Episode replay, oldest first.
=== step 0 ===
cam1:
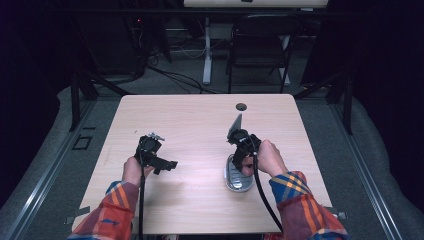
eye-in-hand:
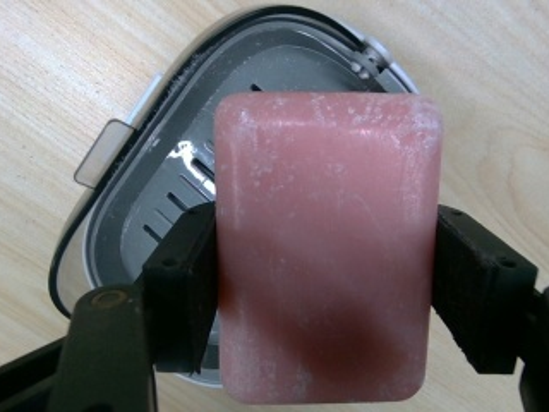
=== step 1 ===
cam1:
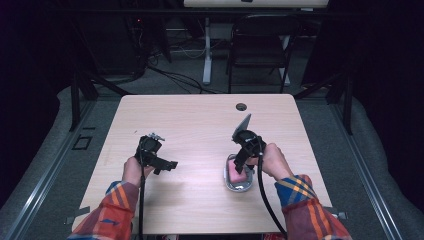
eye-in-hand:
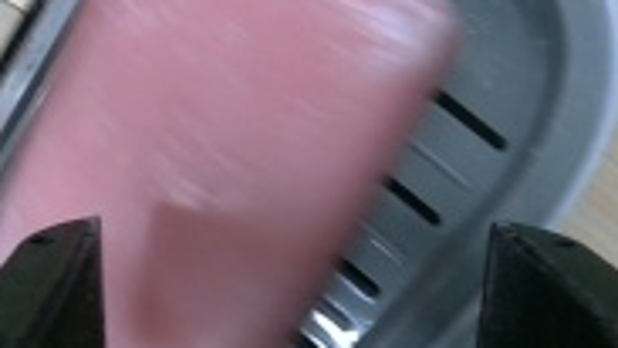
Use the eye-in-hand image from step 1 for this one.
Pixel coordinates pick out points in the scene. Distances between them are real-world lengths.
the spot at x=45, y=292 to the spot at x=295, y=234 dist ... 5.5 centimeters
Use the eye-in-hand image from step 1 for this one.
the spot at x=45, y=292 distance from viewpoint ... 7.7 centimeters
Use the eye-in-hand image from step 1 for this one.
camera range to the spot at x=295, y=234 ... 12.6 centimeters
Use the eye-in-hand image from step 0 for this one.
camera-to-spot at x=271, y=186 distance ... 8.0 centimeters
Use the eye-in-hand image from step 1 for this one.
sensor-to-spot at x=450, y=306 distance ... 10.8 centimeters
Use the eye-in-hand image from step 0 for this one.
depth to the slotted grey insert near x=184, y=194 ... 13.6 centimeters
